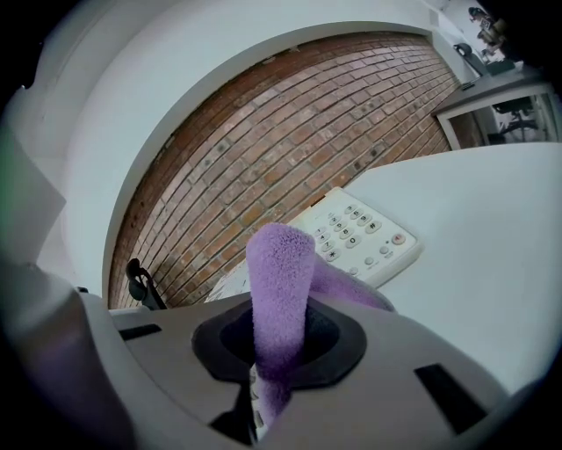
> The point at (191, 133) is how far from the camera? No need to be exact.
Approx. 46 centimetres.
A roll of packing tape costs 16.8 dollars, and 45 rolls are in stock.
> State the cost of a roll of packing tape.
A roll of packing tape costs 16.8 dollars.
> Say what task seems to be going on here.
The gripper seems to be using a cloth to wipe the phone or the surface around it.
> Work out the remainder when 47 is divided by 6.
The remainder is 5.
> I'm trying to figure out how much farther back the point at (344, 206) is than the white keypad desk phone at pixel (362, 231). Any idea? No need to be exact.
Approx. 5 centimetres.
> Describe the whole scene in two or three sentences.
A gripper is holding a fuzzy purple cloth above a white surface, with a pale keypad phone just behind it. A brick wall framed by a white arch curves across the background because of the wide-angle lens.
